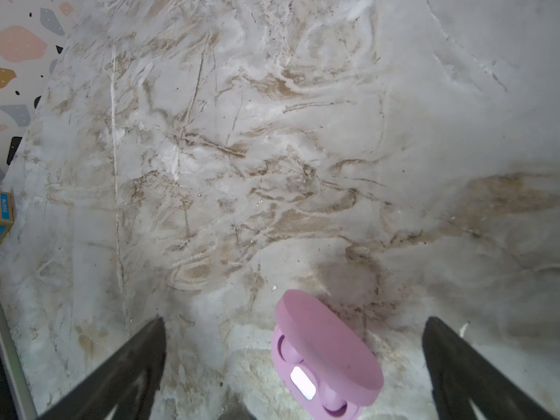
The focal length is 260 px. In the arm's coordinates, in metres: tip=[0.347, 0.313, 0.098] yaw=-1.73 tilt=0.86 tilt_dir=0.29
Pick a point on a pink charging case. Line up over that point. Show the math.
Pink charging case: pixel (327, 366)
Going straight down, the gripper lands at: (348, 304)
Error right in the image: about 0.004 m
Error up in the image: about -0.017 m
Image right, in the arm's axes = (cos(yaw), sin(yaw)) = (cos(-1.73), sin(-1.73)) = (-0.159, -0.987)
Image up, in the arm's axes = (-sin(yaw), cos(yaw)) = (0.987, -0.159)
Move = error right * image right + error up * image up = 0.004 * (-0.159, -0.987) + (-0.017) * (0.987, -0.159) = (-0.017, -0.001) m
Goal = tip + move = (0.347, 0.313) + (-0.017, -0.001) = (0.330, 0.312) m
Distance to move = sqrt((-0.017)^2 + (-0.001)^2) = 0.017 m
Already lined up (within 0.02 m)? 0.017 < 0.02, so yes
